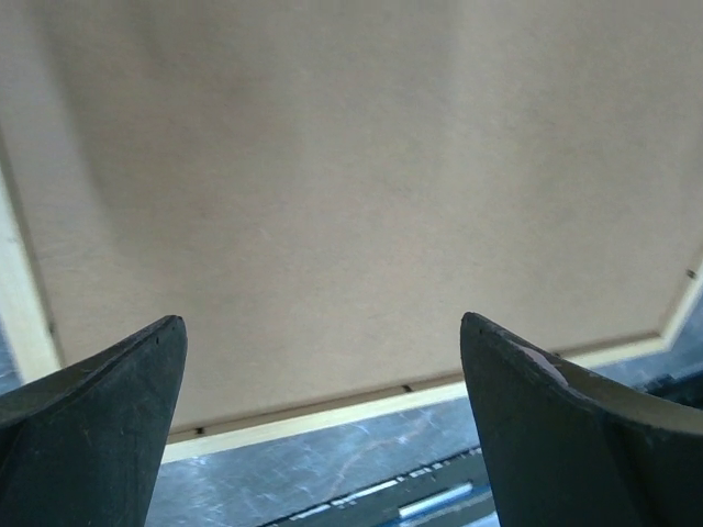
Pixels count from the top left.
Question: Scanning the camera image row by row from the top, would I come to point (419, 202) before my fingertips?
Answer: Yes.

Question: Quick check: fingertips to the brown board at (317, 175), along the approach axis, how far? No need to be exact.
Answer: The brown board at (317, 175) is 3 inches ahead.

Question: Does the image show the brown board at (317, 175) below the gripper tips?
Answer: No.

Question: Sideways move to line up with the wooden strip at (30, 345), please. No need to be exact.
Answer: Close to 5 inches left.

